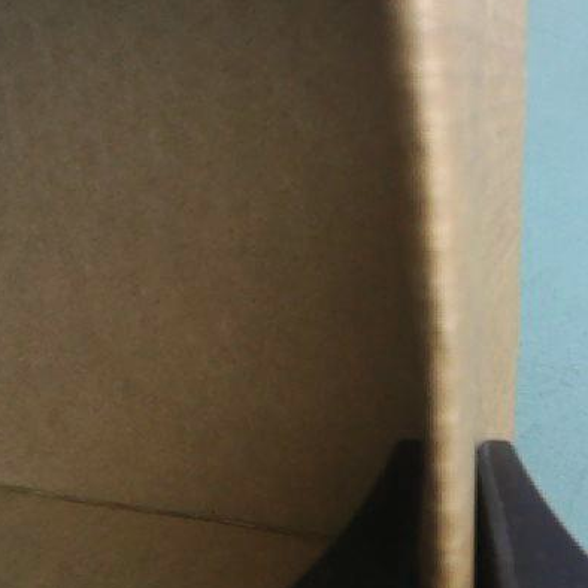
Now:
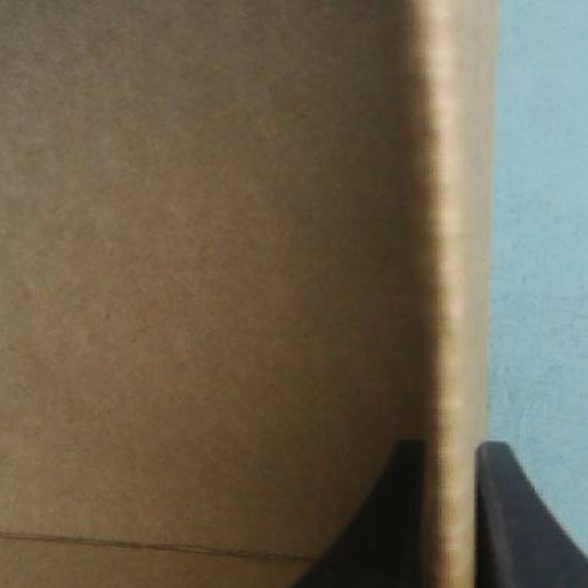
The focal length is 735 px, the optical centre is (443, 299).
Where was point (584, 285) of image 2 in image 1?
[570, 358]
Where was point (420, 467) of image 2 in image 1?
on the gripper
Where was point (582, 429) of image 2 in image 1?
[555, 483]
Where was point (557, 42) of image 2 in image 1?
[571, 151]
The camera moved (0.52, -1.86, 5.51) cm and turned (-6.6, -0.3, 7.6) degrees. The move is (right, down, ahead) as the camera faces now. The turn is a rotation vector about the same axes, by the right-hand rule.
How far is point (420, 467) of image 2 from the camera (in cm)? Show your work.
In image 1: it moves with the camera, so can't triangulate
Depth: about 10.6 cm
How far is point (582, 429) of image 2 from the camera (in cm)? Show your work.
In image 1: (555, 483)
Lens distortion: small
With the camera's turn undone = (555, 483) rotated by (6.6, 0.3, -7.6) degrees = (574, 379)
Shift in y = 379 - 429 = -50 px
Pixels from centre = 379 - 299 = 80 px
Depth = (focal length * move down - pixels from centre * move ahead) / shift = (735 * (-1.86) - 80 * 5.51) / (-50) = (-1367.1 - 440.8) / (-50) = -1807.9 / (-50) = 36.2 cm
